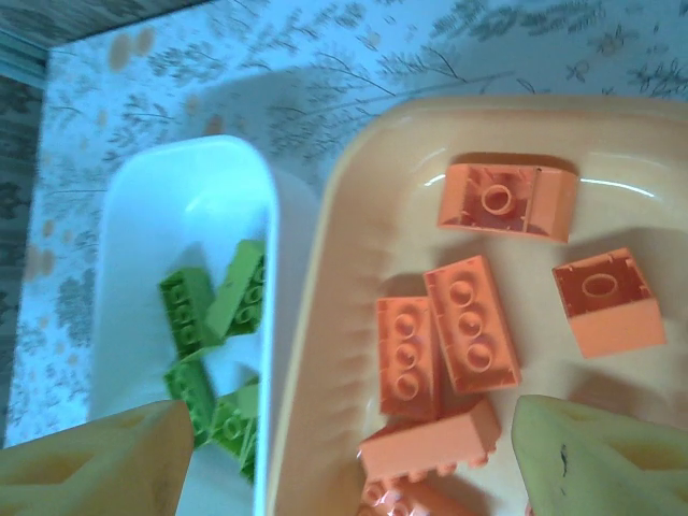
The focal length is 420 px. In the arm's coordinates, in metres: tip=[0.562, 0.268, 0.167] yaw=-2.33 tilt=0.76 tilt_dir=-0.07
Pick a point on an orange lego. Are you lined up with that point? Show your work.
Orange lego: at (607, 298)
Spot straight below the gripper: (487, 356)
Gap right in the picture ≈ 0.052 m
Gap up in the picture ≈ 0.026 m
Picture right, in the arm's axes = (cos(yaw), sin(yaw)) = (cos(-2.33), sin(-2.33)) = (-0.688, -0.725)
Picture up, in the arm's axes = (-sin(yaw), cos(yaw)) = (0.725, -0.688)
Move = gap right × picture right + gap up × picture up = 0.052 × (-0.688, -0.725) + 0.026 × (0.725, -0.688) = (-0.017, -0.056) m
New position = tip + move = (0.562, 0.268) + (-0.017, -0.056) = (0.545, 0.212) m
Length of the move = √((-0.017)² + (-0.056)²) = 0.059 m
Lined up (within 0.02 m)? 0.059 ≥ 0.02, so no
